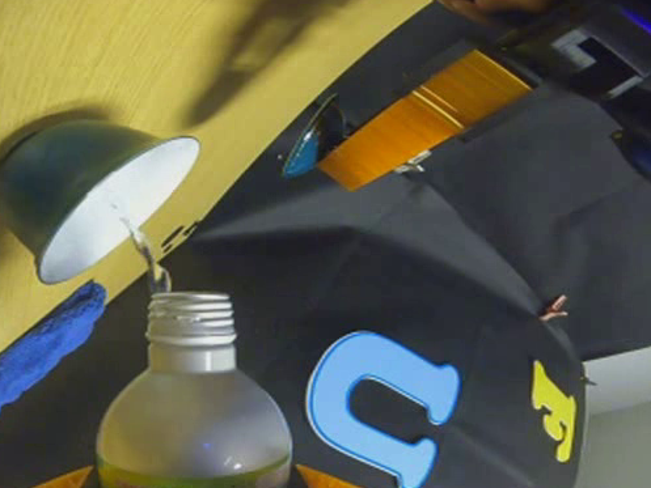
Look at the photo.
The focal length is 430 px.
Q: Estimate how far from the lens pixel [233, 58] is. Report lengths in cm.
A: 19.5 centimeters from the camera.
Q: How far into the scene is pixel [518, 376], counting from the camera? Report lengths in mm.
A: It's about 826 millimeters away.
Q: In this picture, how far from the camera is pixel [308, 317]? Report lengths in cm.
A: 70.6 centimeters.
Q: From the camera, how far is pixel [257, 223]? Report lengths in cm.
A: 76.8 centimeters from the camera.
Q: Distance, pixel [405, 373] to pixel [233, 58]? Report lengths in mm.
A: ~638 millimeters
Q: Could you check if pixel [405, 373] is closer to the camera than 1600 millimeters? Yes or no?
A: yes
